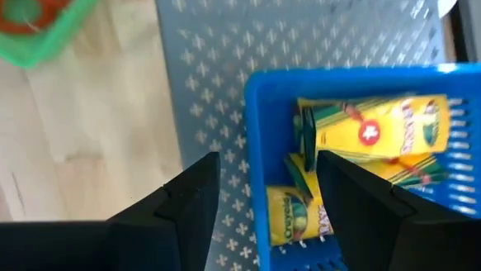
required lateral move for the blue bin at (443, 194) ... right
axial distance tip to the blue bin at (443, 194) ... 53 mm
